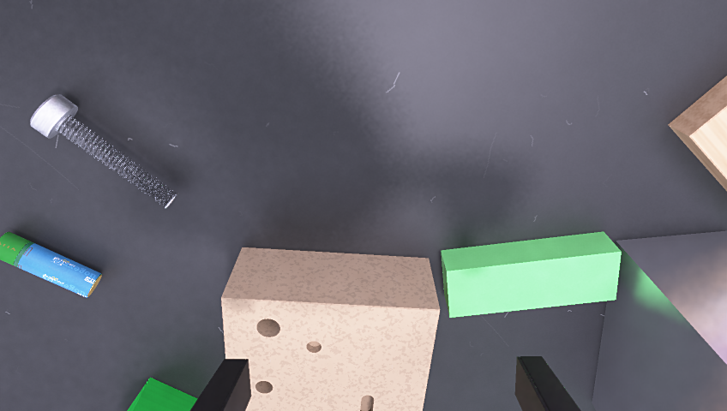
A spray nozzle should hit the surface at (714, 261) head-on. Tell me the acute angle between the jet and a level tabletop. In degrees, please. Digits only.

0

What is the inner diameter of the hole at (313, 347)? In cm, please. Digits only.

0.7

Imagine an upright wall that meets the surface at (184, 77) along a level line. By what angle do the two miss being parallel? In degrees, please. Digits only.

90

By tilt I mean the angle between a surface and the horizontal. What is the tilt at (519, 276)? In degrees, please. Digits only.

0

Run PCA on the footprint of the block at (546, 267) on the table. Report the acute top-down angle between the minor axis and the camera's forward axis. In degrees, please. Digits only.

8

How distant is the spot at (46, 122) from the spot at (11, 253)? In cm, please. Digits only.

8.1

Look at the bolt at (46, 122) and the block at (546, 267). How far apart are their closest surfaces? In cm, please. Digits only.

13.7

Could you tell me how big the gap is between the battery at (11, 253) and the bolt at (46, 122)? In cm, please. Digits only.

6.1

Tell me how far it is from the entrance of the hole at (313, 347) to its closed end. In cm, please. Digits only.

0.4

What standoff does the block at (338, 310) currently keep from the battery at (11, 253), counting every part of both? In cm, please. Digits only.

7.5

